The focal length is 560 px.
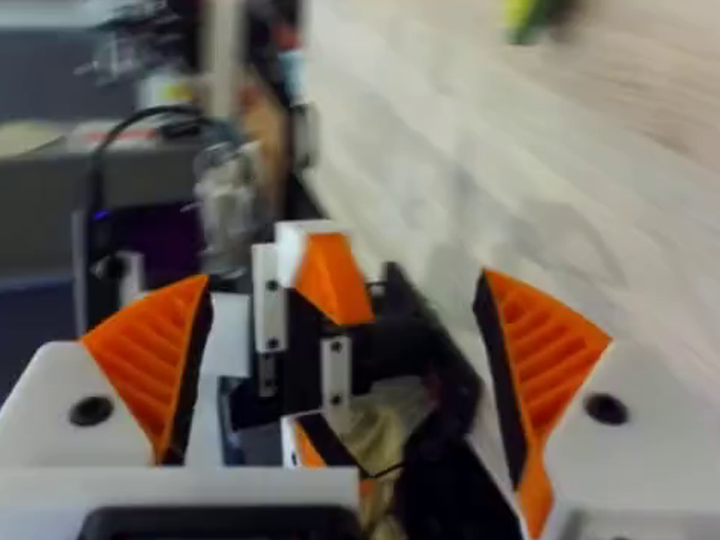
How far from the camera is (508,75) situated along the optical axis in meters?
0.41

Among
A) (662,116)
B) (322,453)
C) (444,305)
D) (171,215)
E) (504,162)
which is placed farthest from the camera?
(171,215)

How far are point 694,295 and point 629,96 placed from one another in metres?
0.11

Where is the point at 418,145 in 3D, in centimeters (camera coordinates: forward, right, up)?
(54.3, 5.6, 12.1)

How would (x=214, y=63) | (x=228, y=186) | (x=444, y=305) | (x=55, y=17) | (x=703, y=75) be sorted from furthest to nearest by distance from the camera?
(x=55, y=17), (x=214, y=63), (x=228, y=186), (x=444, y=305), (x=703, y=75)

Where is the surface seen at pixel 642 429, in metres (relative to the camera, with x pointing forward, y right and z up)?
(0.113, 0.055, -0.031)

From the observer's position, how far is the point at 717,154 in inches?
10.61

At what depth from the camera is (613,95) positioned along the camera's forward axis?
1.056 ft

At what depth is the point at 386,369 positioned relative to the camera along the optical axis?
21.06 inches

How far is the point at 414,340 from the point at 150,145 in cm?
315.6

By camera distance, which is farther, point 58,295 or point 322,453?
point 58,295

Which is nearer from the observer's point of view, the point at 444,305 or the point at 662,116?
the point at 662,116

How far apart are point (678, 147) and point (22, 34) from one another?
15.074 feet

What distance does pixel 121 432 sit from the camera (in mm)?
106

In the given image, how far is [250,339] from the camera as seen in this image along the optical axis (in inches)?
15.11

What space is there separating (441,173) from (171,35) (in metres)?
3.52

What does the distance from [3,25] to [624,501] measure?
475.0cm

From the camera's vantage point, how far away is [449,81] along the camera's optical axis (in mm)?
481

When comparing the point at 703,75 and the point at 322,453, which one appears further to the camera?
the point at 322,453

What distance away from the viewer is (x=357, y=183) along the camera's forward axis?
0.71m

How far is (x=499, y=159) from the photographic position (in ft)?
1.40

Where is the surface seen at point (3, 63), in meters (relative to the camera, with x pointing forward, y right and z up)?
(3.760, -2.494, 1.449)

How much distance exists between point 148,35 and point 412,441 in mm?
4158
